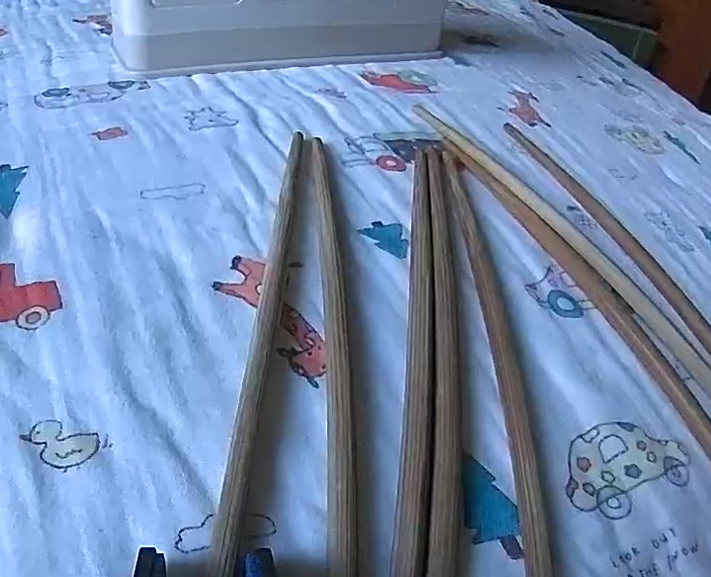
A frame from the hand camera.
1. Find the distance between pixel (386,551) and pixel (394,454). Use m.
0.026
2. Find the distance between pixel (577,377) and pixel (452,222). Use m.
0.072
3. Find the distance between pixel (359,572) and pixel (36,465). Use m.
0.079
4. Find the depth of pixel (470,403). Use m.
0.162
